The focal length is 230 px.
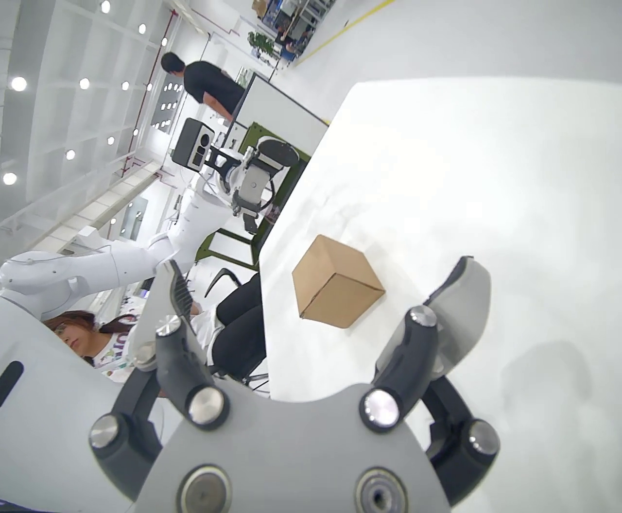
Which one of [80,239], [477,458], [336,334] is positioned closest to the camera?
[477,458]

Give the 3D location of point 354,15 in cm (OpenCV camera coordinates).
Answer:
(42.1, -217.0, 212.2)

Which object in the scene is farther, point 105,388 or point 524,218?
point 105,388

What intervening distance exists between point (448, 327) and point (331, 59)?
2880mm

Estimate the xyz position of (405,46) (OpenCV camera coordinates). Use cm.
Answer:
(54.5, -110.7, 127.1)

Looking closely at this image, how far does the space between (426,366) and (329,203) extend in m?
0.45

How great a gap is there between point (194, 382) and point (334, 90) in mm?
2321

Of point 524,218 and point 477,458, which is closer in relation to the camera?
point 477,458

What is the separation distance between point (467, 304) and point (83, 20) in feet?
19.56

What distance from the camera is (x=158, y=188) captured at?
17.178 ft

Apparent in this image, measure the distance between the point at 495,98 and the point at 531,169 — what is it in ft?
0.36

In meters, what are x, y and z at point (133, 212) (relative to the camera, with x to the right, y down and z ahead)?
(-4.010, -0.631, 5.066)

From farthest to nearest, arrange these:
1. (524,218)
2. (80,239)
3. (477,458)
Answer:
(80,239) → (524,218) → (477,458)

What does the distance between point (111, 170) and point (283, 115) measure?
5753 millimetres

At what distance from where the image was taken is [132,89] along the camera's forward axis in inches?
187.28

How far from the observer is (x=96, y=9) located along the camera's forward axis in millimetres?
3239

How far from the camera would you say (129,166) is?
548.0cm

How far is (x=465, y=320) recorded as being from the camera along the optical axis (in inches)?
2.94

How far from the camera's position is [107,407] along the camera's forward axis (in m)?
0.36

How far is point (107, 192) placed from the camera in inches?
197.28

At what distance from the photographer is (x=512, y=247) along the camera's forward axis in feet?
0.62

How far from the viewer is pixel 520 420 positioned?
14.3 cm

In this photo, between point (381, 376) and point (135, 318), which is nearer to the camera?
point (381, 376)
